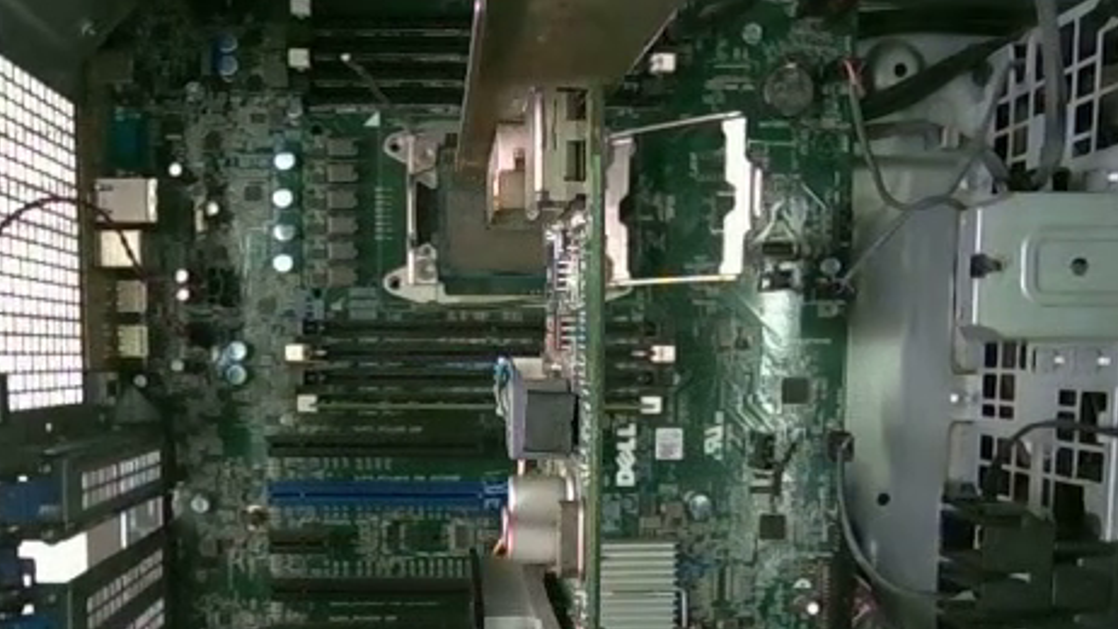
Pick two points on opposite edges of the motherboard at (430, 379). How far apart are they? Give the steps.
Physical size ~ 29.4 cm
Edges: (134, 379), (840, 379)
Size in pixels = 840 - 134 = 706 px
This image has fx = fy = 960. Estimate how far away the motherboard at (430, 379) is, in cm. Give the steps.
Distance from the camera = focal length * physical size / size in pixels = 960 * 29.4 / 706 = 40.0 cm
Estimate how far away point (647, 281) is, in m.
0.39
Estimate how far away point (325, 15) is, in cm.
38.0
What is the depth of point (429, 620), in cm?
40.7
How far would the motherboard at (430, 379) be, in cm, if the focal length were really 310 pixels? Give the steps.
Distance from the camera = focal length * physical size / size in pixels = 310 * 29.4 / 706 = 12.9 cm
